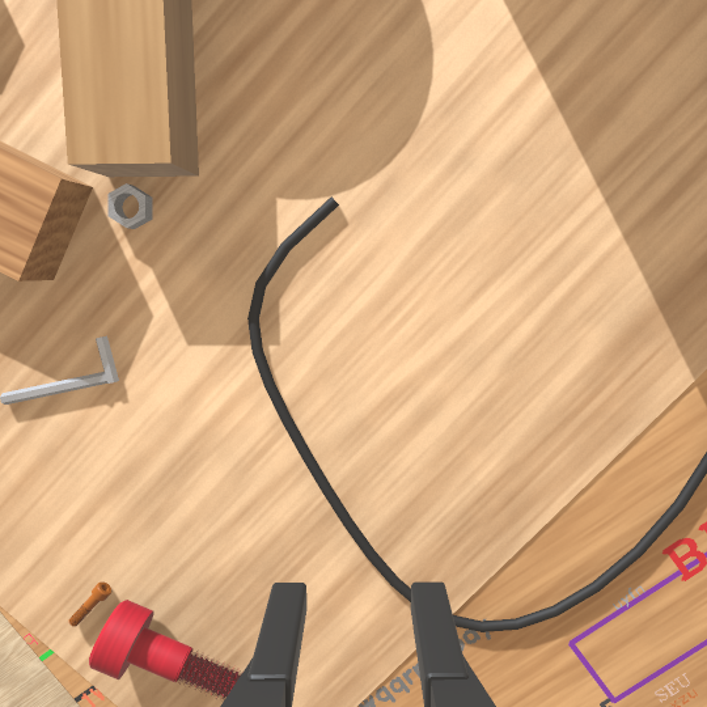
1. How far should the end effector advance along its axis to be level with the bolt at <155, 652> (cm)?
About 10.6 cm, forward only.
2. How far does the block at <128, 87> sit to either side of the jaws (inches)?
That's 3.4 in to the left.
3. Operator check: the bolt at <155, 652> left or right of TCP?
Easy: left.
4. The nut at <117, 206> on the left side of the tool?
yes
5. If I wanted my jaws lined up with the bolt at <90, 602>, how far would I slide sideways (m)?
From here, 0.124 m to the left.
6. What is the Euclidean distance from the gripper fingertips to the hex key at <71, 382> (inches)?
About 7.2 in straight-line.
